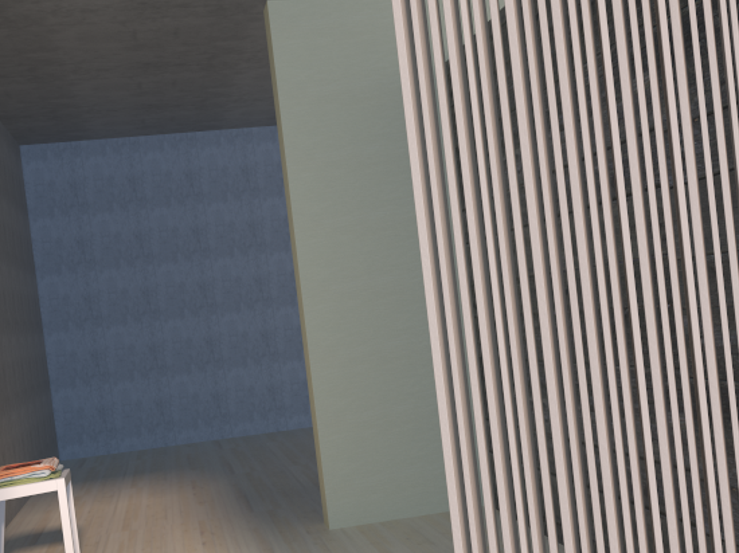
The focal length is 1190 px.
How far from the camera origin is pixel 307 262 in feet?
18.6

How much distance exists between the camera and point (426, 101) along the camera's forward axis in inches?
85.1

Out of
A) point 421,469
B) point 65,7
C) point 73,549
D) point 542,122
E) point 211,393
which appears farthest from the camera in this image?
point 211,393

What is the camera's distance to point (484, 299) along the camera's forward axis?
2.17 m

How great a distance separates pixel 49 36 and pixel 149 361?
168 inches

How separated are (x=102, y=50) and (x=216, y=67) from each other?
1.02m

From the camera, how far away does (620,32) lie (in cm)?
223

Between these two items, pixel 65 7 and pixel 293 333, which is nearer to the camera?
pixel 65 7

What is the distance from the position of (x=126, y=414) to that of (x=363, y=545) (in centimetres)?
589

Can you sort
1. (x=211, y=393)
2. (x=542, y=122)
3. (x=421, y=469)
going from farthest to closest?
(x=211, y=393), (x=421, y=469), (x=542, y=122)

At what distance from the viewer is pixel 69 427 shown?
416 inches

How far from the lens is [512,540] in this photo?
85.3 inches

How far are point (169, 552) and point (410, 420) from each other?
1.29 m

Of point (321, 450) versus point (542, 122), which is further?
point (321, 450)

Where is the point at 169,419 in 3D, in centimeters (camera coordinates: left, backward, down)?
(178, -1070, 128)

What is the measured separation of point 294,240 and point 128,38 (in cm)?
222

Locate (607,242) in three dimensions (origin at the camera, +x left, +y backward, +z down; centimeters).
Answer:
(-45, -221, -6)

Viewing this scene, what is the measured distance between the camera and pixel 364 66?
576 centimetres

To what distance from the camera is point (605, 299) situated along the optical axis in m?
2.20

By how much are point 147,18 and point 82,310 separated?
440 centimetres

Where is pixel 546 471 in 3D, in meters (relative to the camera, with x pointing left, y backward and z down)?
(-0.33, -2.17, 0.36)

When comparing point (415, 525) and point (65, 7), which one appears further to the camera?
point (65, 7)

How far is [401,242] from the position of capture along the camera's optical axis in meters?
5.75
